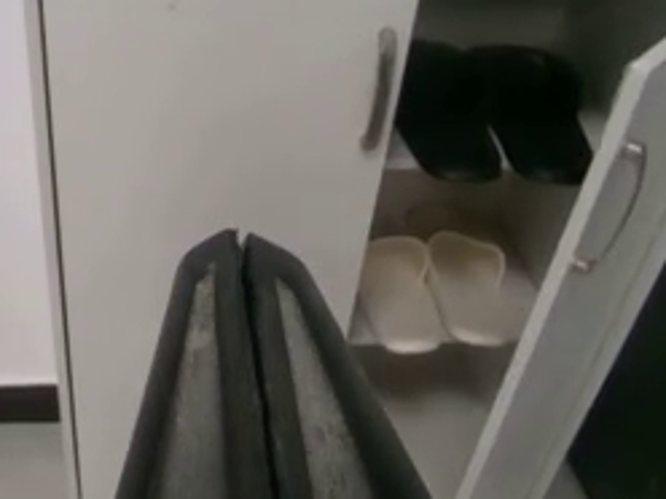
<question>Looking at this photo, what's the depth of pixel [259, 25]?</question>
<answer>66 cm</answer>
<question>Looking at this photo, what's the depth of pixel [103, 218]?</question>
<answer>73 cm</answer>
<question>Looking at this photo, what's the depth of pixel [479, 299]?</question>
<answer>107 cm</answer>
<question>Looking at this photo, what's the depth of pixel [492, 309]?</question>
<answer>106 cm</answer>
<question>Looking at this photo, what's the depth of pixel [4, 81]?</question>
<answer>97 cm</answer>
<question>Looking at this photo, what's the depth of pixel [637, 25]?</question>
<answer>93 cm</answer>
